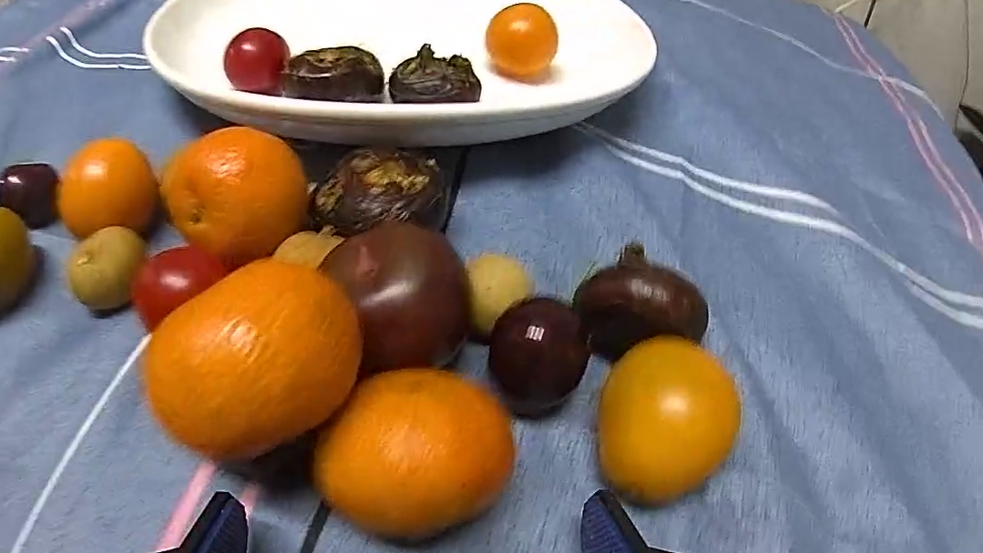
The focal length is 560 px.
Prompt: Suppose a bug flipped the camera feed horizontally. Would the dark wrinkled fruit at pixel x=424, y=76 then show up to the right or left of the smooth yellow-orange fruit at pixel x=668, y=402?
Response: Right.

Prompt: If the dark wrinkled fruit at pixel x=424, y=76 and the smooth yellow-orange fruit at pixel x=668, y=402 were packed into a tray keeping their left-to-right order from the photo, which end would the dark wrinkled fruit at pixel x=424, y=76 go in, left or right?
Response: Left.

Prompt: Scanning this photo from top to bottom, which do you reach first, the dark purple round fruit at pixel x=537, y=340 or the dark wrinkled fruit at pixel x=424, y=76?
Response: The dark wrinkled fruit.

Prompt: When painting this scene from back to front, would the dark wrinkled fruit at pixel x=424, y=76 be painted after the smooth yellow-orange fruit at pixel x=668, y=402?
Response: No.

